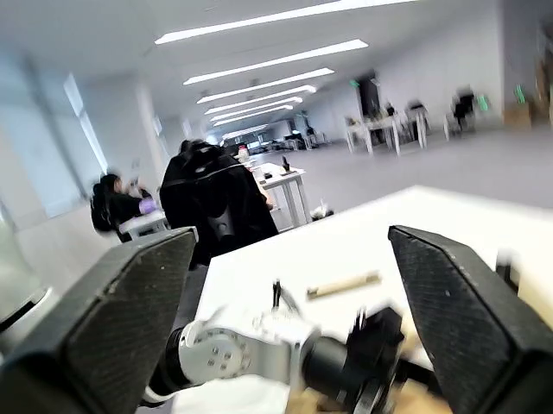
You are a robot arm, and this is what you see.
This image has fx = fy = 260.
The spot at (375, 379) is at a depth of 220 millimeters.
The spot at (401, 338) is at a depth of 230 millimeters.
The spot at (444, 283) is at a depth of 66 millimeters.
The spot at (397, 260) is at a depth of 95 millimeters.
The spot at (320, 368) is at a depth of 233 millimeters.
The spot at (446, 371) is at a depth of 66 millimeters.
